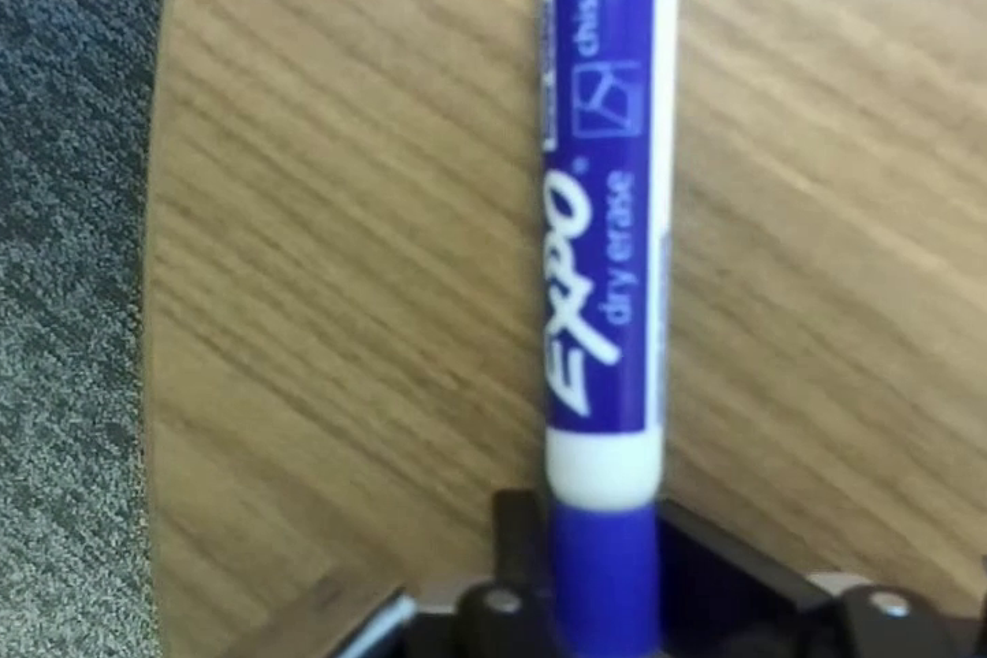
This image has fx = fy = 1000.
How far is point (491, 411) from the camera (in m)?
0.174
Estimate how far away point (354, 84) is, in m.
0.167
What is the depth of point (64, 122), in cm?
91.6
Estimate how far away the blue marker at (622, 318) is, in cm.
15.0
